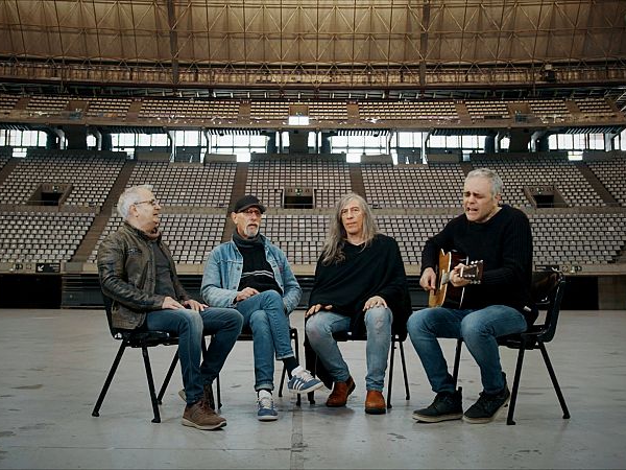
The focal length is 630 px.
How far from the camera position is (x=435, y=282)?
414 centimetres

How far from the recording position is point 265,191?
2828 cm

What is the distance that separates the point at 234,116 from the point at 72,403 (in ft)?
89.0

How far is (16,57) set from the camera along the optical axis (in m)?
30.1

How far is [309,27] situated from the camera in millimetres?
29973

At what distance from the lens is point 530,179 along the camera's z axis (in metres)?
28.7

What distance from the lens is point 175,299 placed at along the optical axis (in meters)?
4.38

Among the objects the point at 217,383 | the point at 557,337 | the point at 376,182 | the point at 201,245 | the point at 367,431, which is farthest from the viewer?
the point at 376,182

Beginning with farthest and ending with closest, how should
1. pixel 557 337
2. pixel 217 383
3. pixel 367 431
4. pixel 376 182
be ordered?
pixel 376 182 → pixel 557 337 → pixel 217 383 → pixel 367 431

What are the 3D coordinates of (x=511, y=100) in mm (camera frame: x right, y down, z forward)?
(9808, -6614, 31012)

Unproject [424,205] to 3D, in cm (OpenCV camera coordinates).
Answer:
(475, -127, 2692)

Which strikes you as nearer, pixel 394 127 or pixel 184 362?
pixel 184 362

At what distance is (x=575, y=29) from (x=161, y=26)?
1938 cm

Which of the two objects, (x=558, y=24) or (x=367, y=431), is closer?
(x=367, y=431)

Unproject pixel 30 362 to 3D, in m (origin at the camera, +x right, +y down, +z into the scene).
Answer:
(-2.83, 1.28, 6.36)

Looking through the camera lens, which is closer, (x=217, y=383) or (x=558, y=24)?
(x=217, y=383)

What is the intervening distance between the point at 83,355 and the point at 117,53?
26.4 m

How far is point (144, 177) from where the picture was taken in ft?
97.3

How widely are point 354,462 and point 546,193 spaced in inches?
1074

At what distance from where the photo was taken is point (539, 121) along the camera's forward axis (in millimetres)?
29378

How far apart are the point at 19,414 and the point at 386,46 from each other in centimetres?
2902

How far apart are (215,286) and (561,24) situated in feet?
98.1

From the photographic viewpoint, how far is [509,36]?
29939 mm
